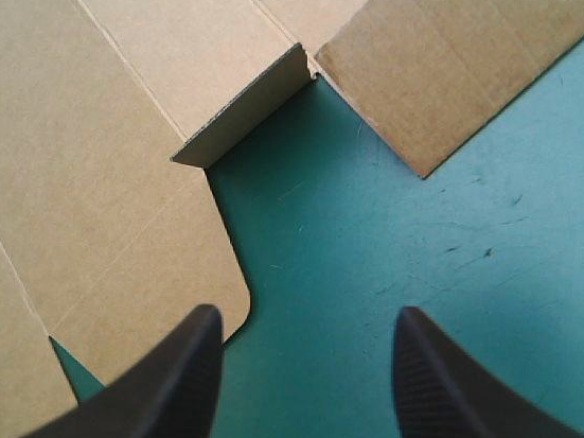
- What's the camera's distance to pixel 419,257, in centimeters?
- Approximately 29.8 centimeters.
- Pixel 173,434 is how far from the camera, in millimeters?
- 84 millimeters from the camera.
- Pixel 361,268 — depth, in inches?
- Somewhere near 12.2 inches.
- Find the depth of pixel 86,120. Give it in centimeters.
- Around 40.6 centimeters.
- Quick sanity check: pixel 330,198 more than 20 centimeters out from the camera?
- Yes
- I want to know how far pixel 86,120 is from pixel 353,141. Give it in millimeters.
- roughly 215 millimeters
